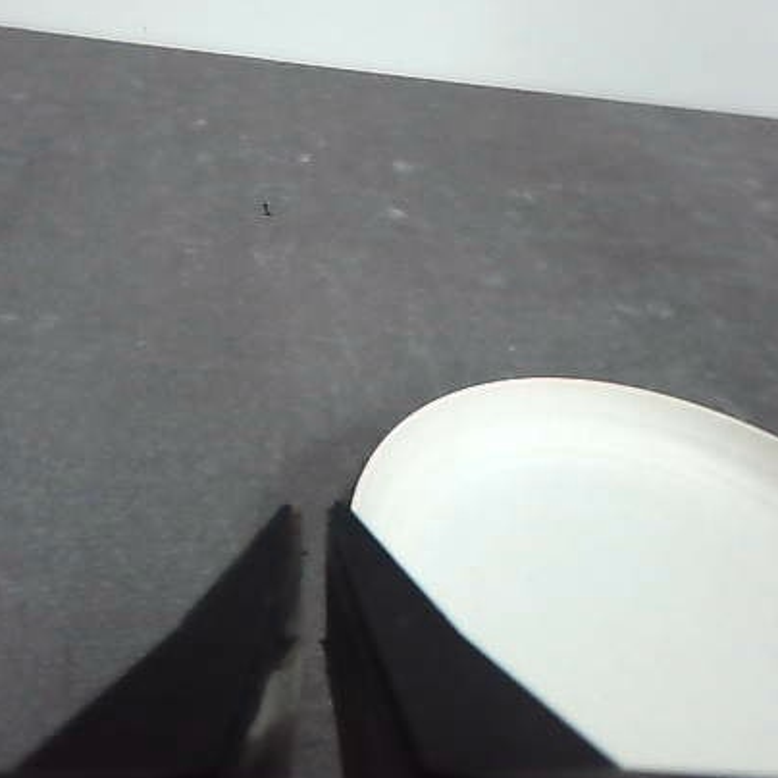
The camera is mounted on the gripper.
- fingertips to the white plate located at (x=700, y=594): right: 126mm, down: 115mm, forward: 135mm
